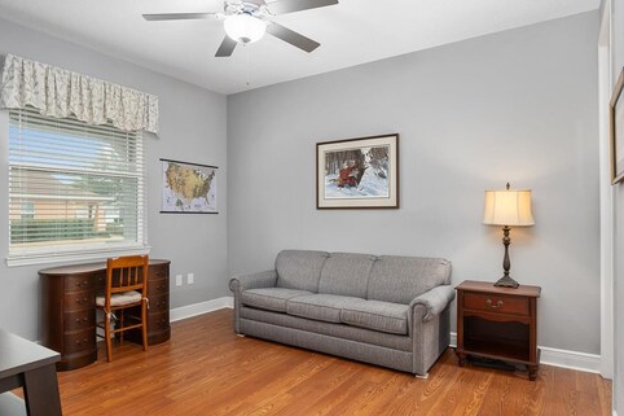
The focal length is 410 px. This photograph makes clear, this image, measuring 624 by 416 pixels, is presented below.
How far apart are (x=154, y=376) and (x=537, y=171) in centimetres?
343

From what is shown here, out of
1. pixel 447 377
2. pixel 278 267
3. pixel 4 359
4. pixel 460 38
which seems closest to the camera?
pixel 4 359

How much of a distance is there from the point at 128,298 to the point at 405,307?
2323 mm

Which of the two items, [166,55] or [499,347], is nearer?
[499,347]

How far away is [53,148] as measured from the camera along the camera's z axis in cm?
354

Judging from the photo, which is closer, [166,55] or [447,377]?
[447,377]

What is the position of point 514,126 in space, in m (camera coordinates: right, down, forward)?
(1.70, -0.69, 3.51)

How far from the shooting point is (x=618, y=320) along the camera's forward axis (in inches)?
89.2

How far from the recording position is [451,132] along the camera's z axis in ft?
12.5

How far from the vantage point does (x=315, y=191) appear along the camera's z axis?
15.1 feet

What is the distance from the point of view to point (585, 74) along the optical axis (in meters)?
3.24

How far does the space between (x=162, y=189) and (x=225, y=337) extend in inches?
68.5

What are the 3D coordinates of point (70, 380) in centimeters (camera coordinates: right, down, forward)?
(-178, 127, 292)

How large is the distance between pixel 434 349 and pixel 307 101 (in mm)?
2909

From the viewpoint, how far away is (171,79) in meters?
4.58

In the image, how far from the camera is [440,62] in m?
3.85

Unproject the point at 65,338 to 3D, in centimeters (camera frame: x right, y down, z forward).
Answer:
(-193, 102, 312)

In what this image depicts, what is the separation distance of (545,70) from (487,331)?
7.29 ft

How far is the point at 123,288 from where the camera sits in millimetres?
3404

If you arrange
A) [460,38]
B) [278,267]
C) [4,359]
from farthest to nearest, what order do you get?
[278,267], [460,38], [4,359]

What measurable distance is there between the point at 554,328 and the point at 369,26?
2.88 m

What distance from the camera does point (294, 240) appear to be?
4.76m

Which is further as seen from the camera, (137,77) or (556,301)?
(137,77)
